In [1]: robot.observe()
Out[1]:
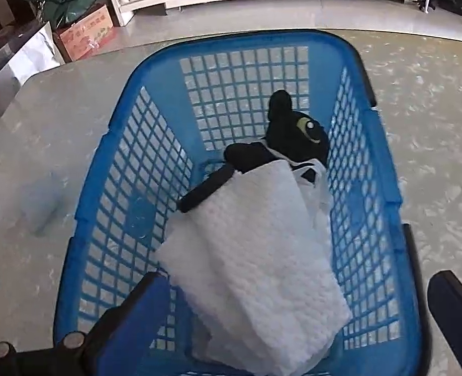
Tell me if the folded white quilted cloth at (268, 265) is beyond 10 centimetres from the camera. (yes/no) yes
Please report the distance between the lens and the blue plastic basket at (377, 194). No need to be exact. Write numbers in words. fourteen centimetres
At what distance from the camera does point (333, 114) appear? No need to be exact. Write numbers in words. twenty-five centimetres
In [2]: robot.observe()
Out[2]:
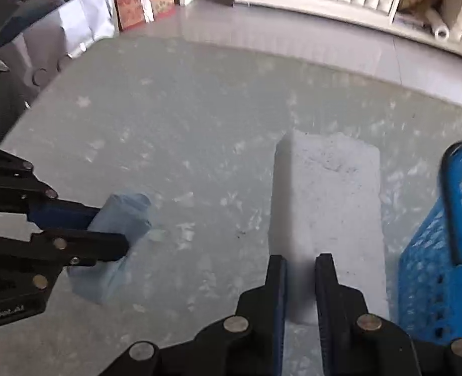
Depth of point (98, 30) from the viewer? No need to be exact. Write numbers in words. ninety-four centimetres
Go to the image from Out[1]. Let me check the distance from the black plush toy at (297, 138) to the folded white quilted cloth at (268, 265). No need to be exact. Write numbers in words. eleven centimetres
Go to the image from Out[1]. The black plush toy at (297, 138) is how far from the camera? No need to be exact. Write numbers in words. twenty-four centimetres
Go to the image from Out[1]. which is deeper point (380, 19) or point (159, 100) point (380, 19)
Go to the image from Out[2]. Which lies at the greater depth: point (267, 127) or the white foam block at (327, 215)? point (267, 127)
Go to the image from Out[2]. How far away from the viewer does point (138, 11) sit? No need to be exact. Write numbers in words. one hundred thirty-one centimetres
